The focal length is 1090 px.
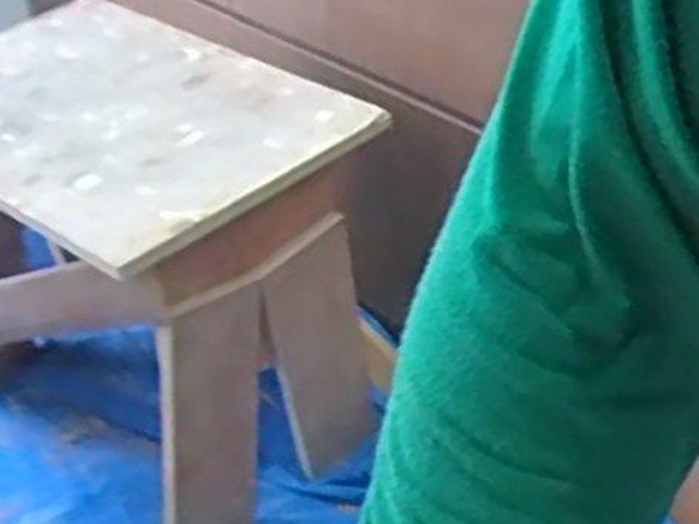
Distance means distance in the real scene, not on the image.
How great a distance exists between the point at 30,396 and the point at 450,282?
143.1 cm

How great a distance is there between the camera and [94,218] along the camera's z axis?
1148 millimetres

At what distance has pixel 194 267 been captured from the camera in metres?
1.175

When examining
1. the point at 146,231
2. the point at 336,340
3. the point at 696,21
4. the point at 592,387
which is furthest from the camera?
the point at 336,340

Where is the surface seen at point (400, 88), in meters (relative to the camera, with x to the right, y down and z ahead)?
(0.067, -0.229, 1.458)

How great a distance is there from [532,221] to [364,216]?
123.5 centimetres

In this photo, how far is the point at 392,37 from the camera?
1.371 m

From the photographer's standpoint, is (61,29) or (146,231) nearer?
(146,231)

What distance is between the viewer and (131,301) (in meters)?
1.143

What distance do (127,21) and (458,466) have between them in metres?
1.272

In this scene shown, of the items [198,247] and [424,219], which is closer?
[198,247]

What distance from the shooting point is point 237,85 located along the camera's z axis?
139.9cm

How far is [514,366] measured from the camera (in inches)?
12.92

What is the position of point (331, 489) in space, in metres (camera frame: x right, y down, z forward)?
(-0.024, 0.309, 1.476)

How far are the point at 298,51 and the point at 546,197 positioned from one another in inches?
51.26

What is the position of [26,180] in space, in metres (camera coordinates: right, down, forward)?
(-0.352, -0.088, 1.189)

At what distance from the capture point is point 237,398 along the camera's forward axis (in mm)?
1369

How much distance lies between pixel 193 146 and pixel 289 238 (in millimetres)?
156

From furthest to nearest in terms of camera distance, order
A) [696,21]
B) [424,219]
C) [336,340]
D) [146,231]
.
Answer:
[424,219], [336,340], [146,231], [696,21]

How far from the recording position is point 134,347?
5.518 feet

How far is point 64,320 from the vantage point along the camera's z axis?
51.61 inches

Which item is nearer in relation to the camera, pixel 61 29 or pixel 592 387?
pixel 592 387

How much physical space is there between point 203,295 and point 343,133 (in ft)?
0.855
